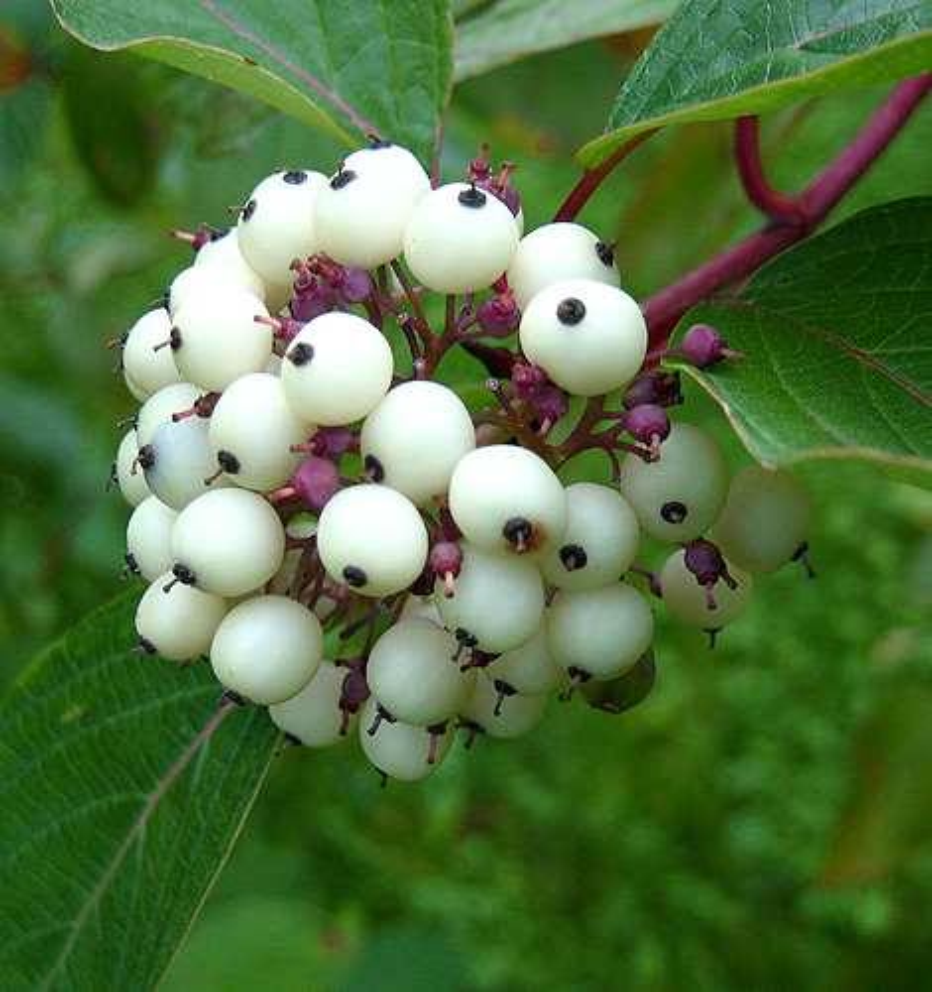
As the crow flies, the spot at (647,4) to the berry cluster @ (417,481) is 72mm.
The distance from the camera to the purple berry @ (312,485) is 117mm.
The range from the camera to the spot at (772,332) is 127mm.
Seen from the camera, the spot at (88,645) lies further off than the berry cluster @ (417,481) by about 42mm.
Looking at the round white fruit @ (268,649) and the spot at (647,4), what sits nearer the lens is the round white fruit @ (268,649).
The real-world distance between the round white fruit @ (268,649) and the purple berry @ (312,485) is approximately 12mm.
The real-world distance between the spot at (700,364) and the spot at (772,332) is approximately 12mm.
